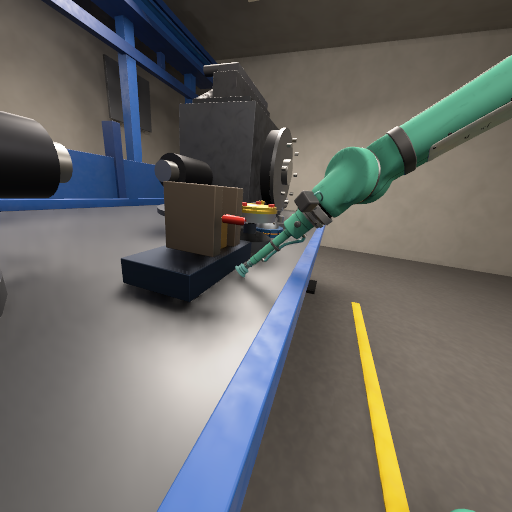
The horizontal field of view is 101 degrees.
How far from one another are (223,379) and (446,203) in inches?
196.62

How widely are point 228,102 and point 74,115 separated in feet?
10.560

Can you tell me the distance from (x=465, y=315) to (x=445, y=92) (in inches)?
140.23

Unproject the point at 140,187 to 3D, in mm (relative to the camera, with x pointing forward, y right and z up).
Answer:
(1747, -964, 572)

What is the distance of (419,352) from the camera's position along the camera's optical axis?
1558mm

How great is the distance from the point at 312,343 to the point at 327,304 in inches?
26.60

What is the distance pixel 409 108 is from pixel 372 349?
4.161 meters

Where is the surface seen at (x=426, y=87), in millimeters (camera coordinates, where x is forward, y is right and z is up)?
(3421, 2786, 2753)

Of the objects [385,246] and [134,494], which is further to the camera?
[385,246]

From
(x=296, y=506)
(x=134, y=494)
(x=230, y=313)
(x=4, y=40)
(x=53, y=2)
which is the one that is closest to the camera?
(x=134, y=494)

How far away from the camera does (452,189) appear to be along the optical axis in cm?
363.4

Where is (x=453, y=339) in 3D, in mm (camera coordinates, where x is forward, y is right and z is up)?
(1751, 1652, -698)

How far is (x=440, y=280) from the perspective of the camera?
3.138 m

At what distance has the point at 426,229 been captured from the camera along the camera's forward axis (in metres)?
3.904

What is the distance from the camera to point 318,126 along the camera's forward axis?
4072 mm

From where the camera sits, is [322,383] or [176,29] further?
[176,29]

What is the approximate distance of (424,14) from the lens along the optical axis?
2.889 m

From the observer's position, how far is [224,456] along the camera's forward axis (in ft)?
0.373

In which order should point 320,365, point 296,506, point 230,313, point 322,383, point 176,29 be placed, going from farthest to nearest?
point 176,29 → point 320,365 → point 322,383 → point 296,506 → point 230,313

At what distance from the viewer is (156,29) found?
269.7 cm

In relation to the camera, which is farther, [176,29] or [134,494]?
[176,29]

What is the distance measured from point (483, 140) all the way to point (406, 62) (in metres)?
1.770

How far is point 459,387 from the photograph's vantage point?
4.215 feet
